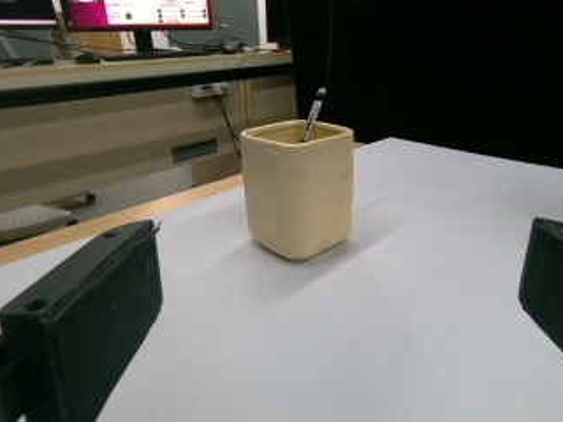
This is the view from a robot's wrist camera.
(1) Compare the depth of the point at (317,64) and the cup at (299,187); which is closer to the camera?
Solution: the cup at (299,187)
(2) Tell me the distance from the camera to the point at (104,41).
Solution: 69.7 in
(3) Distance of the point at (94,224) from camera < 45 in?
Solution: yes
